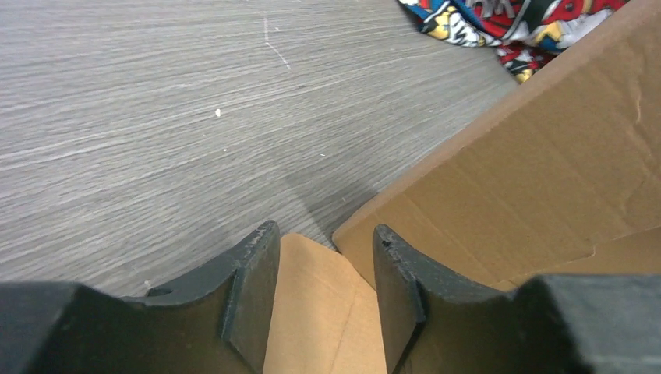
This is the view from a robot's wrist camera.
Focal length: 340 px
Query: In which direction and by how much should the end effector translate sideways to align with the cardboard seen at (535,188)?
1. right by 0.08m
2. left by 0.08m
Result: 1.
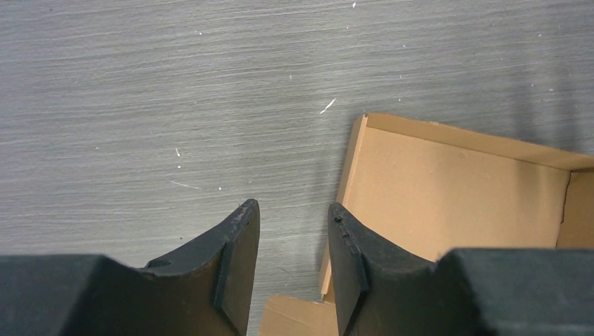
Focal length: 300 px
Query: In which direction and by how much should the end effector translate sideways to align with the box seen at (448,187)?
1. left by 0.18m
2. right by 0.18m
Result: 2.
